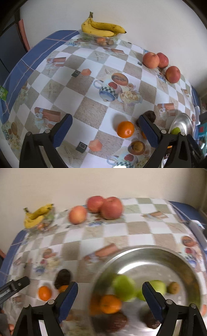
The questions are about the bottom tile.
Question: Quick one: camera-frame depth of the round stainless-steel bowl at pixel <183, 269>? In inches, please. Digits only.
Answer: 5.7

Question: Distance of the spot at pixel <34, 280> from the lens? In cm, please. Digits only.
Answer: 23.9

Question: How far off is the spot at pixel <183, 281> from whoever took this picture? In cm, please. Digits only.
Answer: 14.2

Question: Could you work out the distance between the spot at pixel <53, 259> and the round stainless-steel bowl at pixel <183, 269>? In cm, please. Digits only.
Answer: 34.7

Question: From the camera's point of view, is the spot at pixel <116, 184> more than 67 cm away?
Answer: No

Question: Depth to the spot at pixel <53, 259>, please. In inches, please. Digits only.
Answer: 10.4

